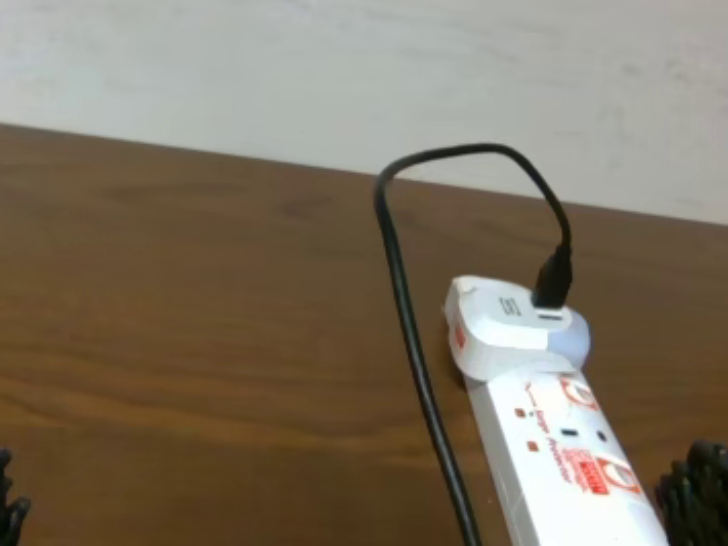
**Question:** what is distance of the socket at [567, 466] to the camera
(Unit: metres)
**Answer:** Roughly 0.308 m

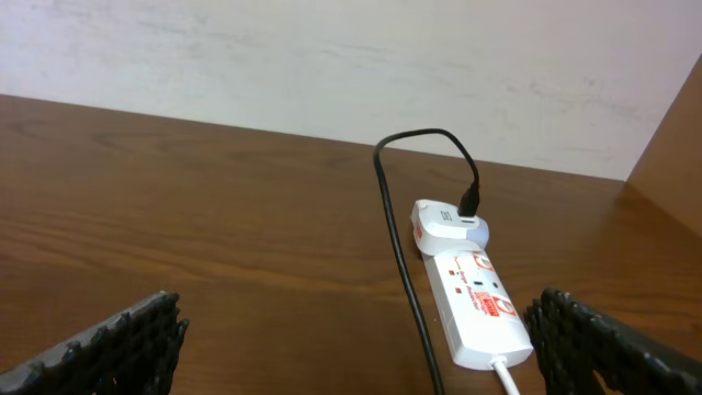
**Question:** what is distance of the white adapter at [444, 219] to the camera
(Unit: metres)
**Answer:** Roughly 0.346 m

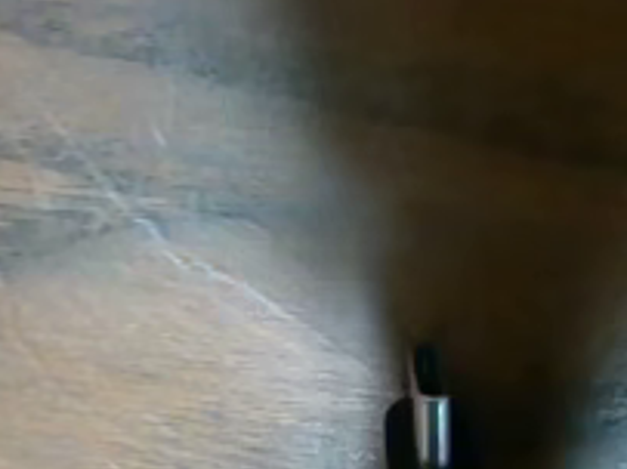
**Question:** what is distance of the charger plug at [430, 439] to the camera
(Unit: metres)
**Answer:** Roughly 0.079 m

